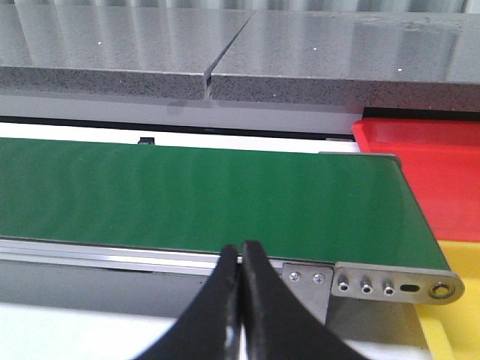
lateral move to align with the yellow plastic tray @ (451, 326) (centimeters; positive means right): 16
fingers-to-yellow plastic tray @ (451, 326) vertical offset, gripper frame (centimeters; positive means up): -14
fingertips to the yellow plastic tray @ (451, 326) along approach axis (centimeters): 13
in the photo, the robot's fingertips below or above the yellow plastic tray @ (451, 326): above
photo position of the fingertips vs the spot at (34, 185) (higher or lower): lower
